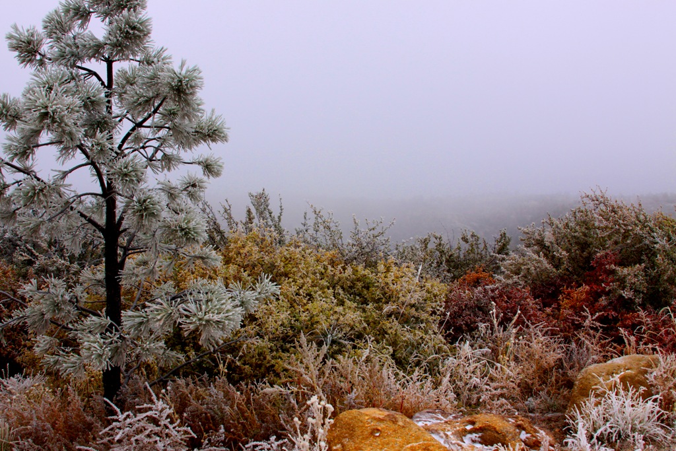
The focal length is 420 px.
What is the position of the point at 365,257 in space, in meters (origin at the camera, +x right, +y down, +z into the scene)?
(0.43, 0.50, 6.52)

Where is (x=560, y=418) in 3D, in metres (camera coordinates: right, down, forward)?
(1.86, 1.61, 3.48)

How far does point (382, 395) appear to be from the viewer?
120 inches

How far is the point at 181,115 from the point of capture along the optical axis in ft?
8.98

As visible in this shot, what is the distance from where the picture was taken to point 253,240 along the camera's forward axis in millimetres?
5527

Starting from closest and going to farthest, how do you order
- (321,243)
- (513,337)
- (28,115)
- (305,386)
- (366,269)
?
(28,115) < (305,386) < (513,337) < (366,269) < (321,243)

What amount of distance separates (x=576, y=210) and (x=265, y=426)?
727 centimetres

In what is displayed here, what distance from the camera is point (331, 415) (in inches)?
124

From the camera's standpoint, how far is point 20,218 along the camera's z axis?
8.23ft

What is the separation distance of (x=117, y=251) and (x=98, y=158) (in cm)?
79

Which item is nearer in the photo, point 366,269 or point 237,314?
point 237,314

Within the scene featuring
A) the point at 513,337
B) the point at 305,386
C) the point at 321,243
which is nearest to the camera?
the point at 305,386

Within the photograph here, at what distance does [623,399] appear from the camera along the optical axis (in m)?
3.06

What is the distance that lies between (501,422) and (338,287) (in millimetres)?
2597

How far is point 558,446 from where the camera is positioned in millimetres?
2863

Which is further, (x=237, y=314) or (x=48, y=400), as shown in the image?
(x=48, y=400)

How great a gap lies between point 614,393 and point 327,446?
214 cm

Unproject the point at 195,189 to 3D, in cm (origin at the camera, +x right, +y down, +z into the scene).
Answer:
(-96, -24, 282)

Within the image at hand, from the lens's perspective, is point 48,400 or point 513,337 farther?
point 513,337

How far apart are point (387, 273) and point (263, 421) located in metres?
2.92

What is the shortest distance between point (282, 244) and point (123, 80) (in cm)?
432

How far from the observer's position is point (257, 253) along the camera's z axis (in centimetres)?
518

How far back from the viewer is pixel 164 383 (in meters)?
3.94
